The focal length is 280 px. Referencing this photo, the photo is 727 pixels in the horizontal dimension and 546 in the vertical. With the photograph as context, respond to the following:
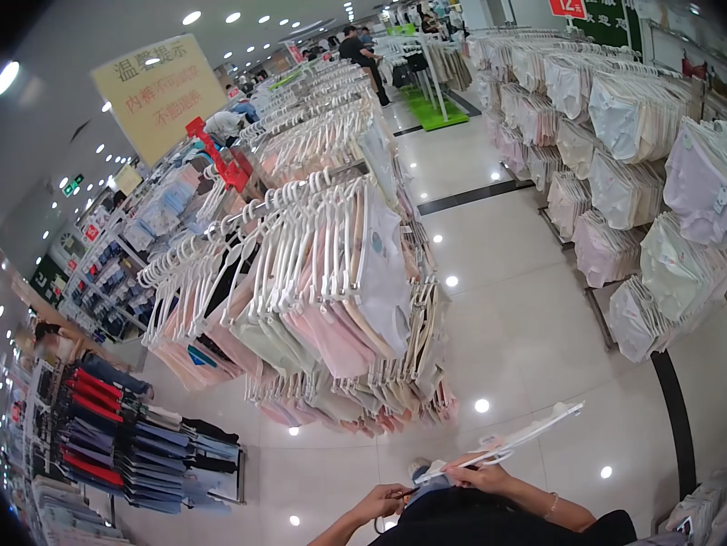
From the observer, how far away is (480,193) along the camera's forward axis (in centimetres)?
204.5

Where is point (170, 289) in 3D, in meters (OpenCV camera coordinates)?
(-0.397, 0.029, 0.472)

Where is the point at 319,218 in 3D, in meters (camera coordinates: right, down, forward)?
(-0.063, -0.078, 0.390)

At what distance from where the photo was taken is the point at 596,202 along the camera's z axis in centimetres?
83.3

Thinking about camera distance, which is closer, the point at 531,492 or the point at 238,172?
the point at 531,492

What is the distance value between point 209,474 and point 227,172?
4.650 ft

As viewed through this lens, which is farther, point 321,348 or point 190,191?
point 190,191

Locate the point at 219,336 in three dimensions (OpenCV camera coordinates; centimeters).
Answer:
(-22.9, 9.8, 39.1)

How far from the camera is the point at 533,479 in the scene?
798 mm

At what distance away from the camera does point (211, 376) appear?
0.49m

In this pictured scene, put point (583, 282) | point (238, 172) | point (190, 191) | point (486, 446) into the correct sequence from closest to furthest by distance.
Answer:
1. point (486, 446)
2. point (238, 172)
3. point (583, 282)
4. point (190, 191)

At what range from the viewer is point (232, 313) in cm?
41.8

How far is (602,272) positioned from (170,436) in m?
2.01

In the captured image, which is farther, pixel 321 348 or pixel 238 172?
pixel 238 172

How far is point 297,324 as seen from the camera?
33.8 cm

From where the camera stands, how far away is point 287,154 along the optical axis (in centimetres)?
63.6

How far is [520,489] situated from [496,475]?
0.151ft

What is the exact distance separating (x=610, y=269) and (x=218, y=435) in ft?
6.77

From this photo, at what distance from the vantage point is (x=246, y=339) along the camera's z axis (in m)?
0.41

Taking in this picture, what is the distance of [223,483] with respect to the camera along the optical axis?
3.531 feet

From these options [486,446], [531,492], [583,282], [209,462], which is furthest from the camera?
[583,282]

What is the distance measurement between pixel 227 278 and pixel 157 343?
21.1cm

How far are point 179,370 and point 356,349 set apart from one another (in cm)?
38.9
